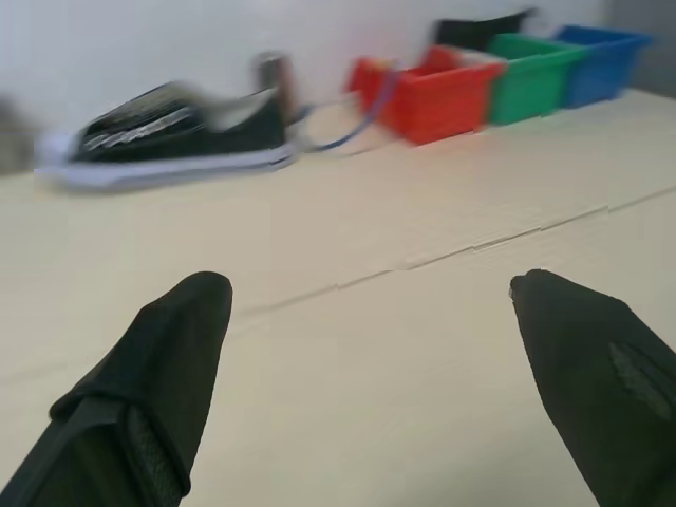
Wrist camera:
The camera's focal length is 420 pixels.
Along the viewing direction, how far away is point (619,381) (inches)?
About 2.5 inches.
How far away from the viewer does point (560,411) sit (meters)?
About 0.079 meters.
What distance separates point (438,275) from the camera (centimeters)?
About 28.1 centimeters.
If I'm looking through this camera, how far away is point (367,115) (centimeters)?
About 56.8 centimeters.
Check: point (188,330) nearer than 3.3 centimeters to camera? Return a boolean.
False
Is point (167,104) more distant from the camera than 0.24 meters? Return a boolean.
True
